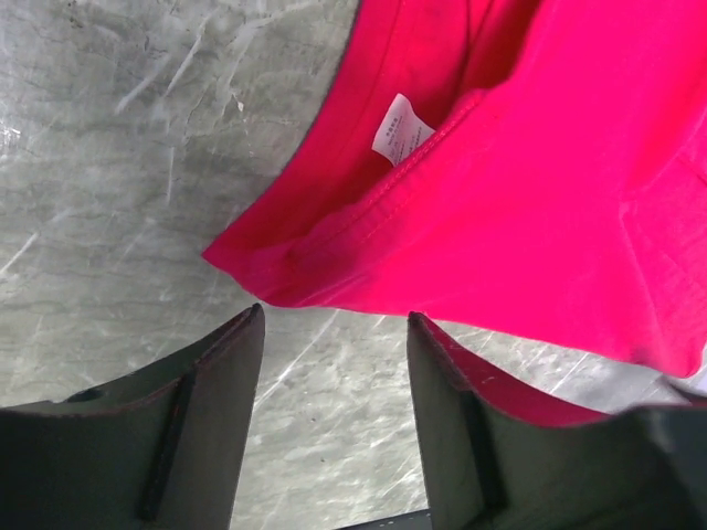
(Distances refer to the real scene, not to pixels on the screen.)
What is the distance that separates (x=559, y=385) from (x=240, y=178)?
0.381 m

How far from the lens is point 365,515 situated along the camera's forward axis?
35.2cm

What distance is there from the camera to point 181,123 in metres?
0.145

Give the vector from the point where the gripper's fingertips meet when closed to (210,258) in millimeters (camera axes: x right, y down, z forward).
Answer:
(-51, -21, 25)

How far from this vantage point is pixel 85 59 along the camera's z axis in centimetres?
12.5

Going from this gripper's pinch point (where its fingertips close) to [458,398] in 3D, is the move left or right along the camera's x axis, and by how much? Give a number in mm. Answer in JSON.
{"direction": "right", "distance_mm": 27}

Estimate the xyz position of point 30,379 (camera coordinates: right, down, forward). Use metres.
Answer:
(-0.123, 0.043, 0.163)

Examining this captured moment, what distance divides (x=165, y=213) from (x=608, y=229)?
27.6 cm

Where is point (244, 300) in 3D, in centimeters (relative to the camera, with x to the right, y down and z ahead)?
(-4.8, 1.5, 19.3)

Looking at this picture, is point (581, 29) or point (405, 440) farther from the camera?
point (405, 440)

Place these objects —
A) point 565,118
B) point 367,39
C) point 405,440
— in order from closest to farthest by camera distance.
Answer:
point 367,39
point 565,118
point 405,440

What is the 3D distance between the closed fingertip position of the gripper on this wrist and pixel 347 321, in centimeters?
8.2

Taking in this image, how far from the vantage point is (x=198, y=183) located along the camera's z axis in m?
0.158

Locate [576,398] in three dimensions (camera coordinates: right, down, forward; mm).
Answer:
(238, 138, 455)

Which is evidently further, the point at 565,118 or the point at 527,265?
the point at 527,265

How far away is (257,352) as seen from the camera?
0.146m

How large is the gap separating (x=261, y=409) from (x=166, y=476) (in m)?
0.161

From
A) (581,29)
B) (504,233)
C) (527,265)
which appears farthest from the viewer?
(527,265)

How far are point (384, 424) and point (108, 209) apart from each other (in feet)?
0.737

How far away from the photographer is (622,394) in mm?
530

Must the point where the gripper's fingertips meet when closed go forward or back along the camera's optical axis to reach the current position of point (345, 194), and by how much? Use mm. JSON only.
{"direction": "forward", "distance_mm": 35}

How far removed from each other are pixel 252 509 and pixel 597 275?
288 mm

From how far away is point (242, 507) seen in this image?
0.266 m

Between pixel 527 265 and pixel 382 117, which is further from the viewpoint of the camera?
pixel 527 265

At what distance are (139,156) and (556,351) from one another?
14.01 inches

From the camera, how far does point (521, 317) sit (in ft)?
1.007

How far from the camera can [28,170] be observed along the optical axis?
5.16 inches
